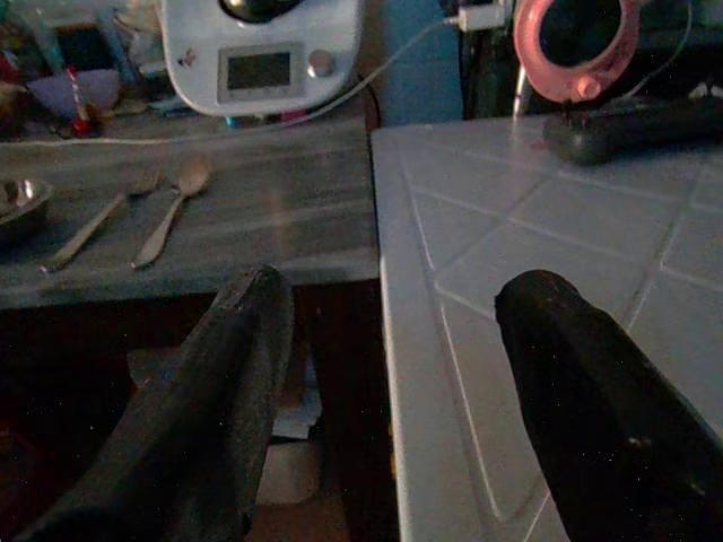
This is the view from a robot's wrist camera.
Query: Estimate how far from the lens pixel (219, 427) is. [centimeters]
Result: About 6 cm.
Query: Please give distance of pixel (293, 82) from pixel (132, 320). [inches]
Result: About 16 in.
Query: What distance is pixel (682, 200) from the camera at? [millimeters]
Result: About 336 mm.
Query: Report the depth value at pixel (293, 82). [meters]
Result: About 0.61 m.
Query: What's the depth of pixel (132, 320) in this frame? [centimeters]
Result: About 34 cm.
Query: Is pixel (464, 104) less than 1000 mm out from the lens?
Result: Yes.
